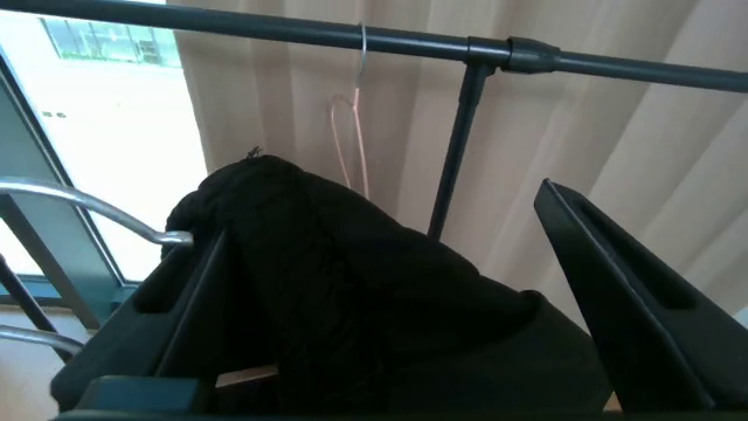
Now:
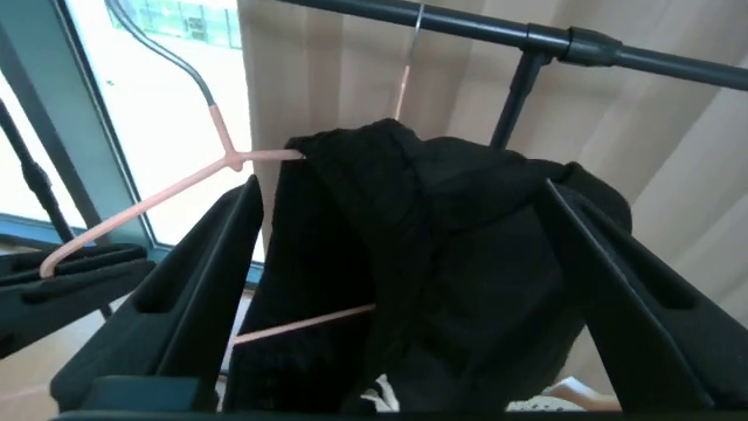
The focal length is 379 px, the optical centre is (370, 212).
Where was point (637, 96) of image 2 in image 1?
[580, 95]
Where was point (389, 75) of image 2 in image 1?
[342, 92]
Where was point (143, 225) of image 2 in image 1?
[107, 264]
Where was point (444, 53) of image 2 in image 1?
[394, 67]
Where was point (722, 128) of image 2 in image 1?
[658, 118]
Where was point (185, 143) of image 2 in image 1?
[140, 175]
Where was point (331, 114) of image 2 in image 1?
[288, 135]
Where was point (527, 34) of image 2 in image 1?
[468, 48]
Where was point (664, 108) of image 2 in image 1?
[605, 104]
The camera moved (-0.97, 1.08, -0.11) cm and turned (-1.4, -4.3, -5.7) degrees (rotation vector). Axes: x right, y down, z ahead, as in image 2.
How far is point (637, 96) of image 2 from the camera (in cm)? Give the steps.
Match in image 1: (580, 95)
Lens distortion: small
Without the rotation = (580, 95) rotated by (1.4, 4.3, 5.7) degrees = (633, 103)
Shift in y = 103 − 96 = 7 px, too small to triangulate
Depth ≈ 57.0 cm
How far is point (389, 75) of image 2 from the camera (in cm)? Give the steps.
Match in image 1: (342, 92)
Lens distortion: small
Without the rotation = (342, 92) rotated by (1.4, 4.3, 5.7) degrees = (383, 81)
Shift in x = 383 − 389 = -6 px, too small to triangulate
Depth ≈ 61.0 cm
